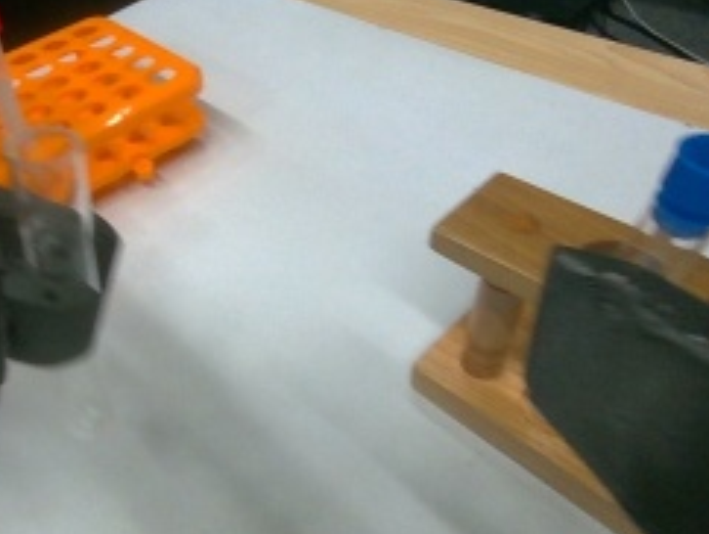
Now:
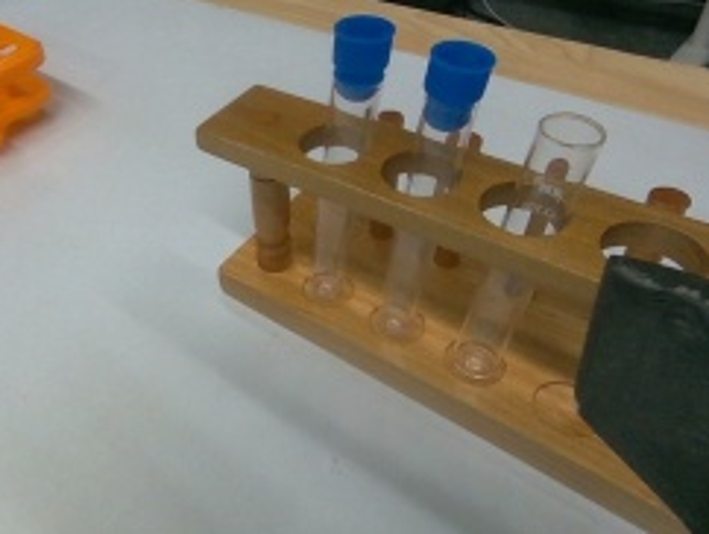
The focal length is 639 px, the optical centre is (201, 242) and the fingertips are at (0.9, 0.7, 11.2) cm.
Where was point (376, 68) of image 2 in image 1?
out of view
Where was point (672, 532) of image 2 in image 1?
out of view
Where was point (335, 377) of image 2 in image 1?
[557, 519]
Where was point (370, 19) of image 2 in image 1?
out of view
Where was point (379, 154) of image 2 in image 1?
[694, 293]
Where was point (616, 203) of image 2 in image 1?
out of view
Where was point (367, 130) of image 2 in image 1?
[683, 266]
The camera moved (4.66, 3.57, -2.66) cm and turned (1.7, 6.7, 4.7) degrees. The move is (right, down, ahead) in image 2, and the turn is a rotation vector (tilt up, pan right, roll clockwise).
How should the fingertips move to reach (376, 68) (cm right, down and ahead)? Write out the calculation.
In image 1: out of view, so can't triangulate
Estimated depth ≈ 17.3 cm
Right of the camera = (x − centre x) × depth ÷ focal length = (376 − 201) × 17.3 ÷ 639 = 4.7 cm
Down from the camera = (y − centre y) × depth ÷ focal length = (68 − 242) × 17.3 ÷ 639 = -4.7 cm
Offset = (right, down, depth) − fingertips = (4.7, -4.7, 17.3) − (0.9, 0.7, 11.2) = (3.8, -5.4, 6.1) cm
If I closed now, would that point be between the fingertips? no
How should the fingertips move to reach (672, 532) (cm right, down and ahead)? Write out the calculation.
In image 1: out of view, so can't triangulate
Estimated depth ≈ 17.9 cm
Right of the camera = (x − centre x) × depth ÷ focal length = (672 − 201) × 17.9 ÷ 639 = 13.2 cm
Down from the camera = (y − centre y) × depth ÷ focal length = (532 − 242) × 17.9 ÷ 639 = 8.1 cm
Offset = (right, down, depth) − fingertips = (13.2, 8.1, 17.9) − (0.9, 0.7, 11.2) = (12.3, 7.4, 6.7) cm
If I closed now, would that point be between the fingertips? no
